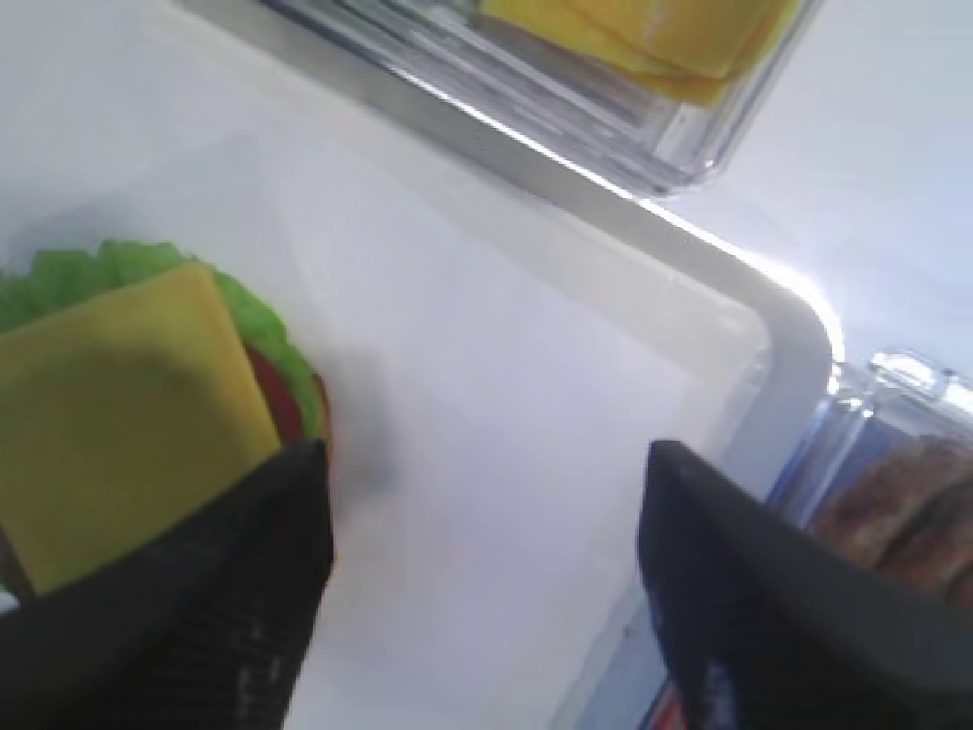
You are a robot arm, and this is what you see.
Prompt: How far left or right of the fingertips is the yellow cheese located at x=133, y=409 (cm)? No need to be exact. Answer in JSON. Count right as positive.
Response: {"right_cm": -10}

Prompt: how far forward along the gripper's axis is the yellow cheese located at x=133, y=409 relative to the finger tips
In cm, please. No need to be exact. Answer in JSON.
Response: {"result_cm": 8}

